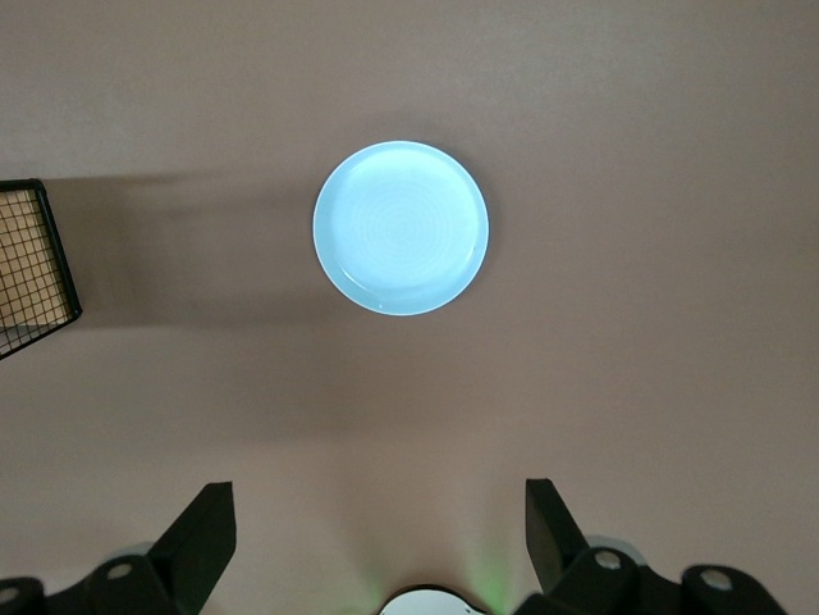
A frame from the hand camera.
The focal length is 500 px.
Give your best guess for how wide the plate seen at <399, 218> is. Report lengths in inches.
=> Approximately 7 in
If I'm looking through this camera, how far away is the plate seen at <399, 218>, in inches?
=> Approximately 21 in
